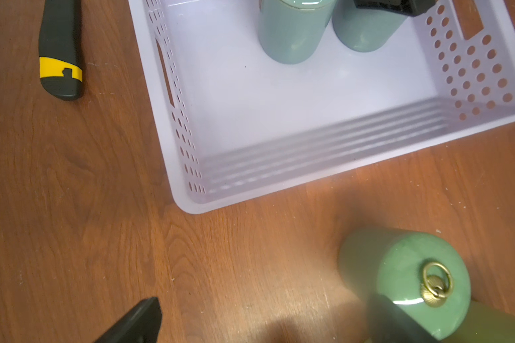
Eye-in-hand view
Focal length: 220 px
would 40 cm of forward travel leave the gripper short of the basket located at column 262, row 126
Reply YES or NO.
NO
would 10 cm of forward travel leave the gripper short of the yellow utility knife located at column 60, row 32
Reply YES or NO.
YES
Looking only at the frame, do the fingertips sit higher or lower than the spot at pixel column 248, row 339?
higher
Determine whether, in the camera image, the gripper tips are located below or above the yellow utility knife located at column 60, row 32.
below
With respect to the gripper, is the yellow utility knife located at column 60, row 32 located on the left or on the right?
left
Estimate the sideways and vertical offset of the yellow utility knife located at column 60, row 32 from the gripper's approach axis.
left by 22.8 cm / up by 10.9 cm
